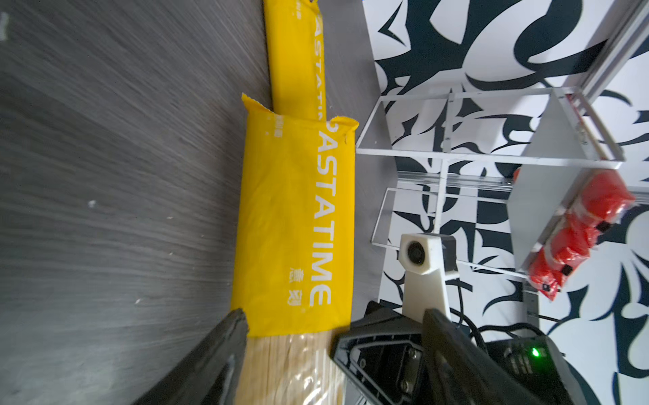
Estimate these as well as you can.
If the arm slides the outermost yellow packet at (294,259) to the left in the image, does that move it toward or away from the red-ended spaghetti packet at (539,272)?
away from
To move the red-ended spaghetti packet at (539,272) toward the frame edge it is already nearest, should the wrist yaw left or right?
left
